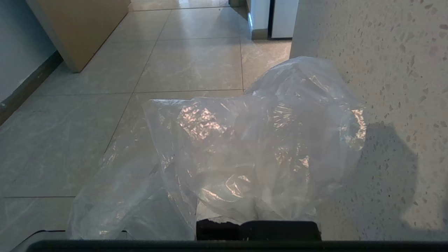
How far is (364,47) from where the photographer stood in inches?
6.78

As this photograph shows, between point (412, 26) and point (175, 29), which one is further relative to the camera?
point (175, 29)

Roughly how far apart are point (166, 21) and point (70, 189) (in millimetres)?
1537

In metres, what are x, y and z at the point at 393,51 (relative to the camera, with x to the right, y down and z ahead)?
(0.107, -0.048, 0.142)

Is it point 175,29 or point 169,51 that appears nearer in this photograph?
point 169,51

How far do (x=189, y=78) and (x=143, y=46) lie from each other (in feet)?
1.865

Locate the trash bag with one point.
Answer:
(252, 150)

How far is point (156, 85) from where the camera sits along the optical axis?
1.286 m

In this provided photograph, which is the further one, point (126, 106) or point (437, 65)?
point (126, 106)

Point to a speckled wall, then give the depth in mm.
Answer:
[384, 87], 154 mm

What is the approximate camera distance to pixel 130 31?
180.9 cm

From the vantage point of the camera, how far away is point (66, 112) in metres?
1.160

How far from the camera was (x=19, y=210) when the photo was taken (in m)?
0.804

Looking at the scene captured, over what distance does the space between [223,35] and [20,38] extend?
1.210m

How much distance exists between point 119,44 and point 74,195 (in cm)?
121.8

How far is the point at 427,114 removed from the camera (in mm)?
126

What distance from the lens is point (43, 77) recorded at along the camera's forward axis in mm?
1367

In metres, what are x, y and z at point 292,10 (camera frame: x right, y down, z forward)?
(0.425, -0.731, 1.411)

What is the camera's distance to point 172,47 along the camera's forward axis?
1.590 metres
